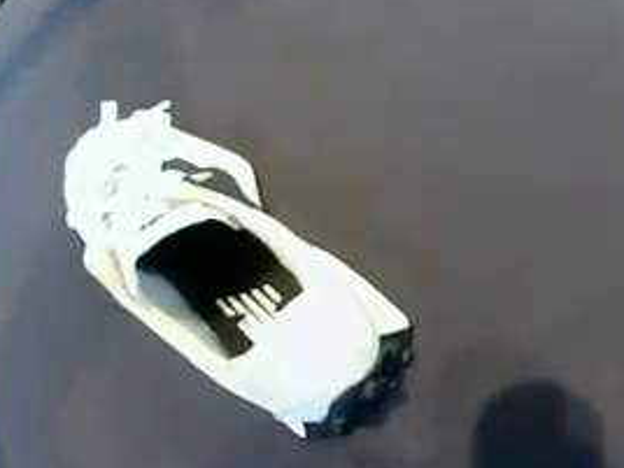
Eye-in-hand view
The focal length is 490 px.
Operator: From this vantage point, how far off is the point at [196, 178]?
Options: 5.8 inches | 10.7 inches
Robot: 10.7 inches
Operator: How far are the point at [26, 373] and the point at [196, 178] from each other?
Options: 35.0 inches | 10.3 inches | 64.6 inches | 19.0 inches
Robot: 10.3 inches
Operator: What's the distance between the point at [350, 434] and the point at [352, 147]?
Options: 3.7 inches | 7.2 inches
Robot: 7.2 inches
